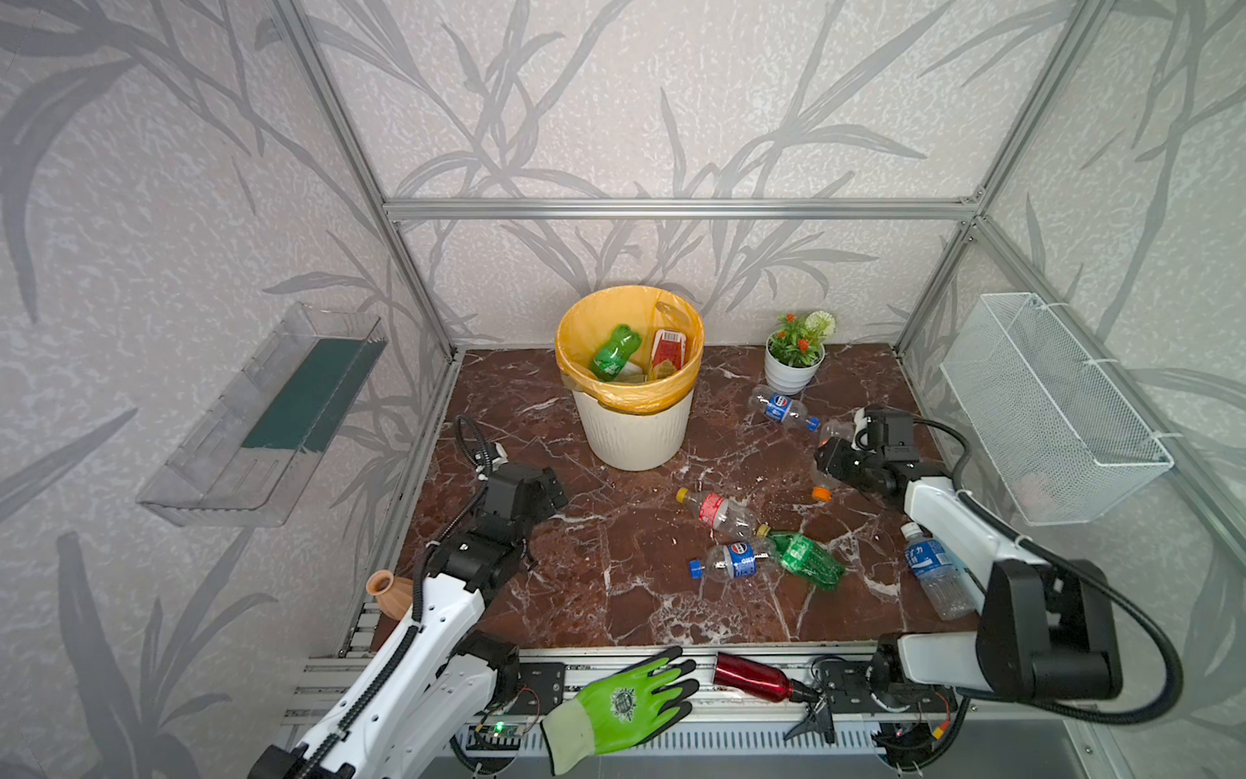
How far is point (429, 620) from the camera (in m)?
0.489
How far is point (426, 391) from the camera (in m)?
1.184
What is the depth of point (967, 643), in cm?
51.9
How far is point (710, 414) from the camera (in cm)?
110.6
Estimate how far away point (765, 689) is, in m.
0.717
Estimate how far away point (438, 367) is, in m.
1.254
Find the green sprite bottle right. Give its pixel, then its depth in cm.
(806, 557), 86.7 cm
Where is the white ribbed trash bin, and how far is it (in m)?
(621, 441), 0.904 m
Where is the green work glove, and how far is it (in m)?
(644, 696), 0.731 m
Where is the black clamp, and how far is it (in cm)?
(819, 719), 71.0 cm
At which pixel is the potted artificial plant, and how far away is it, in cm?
(795, 352), 103.6 cm
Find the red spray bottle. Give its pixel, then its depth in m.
(735, 673), 0.726 m
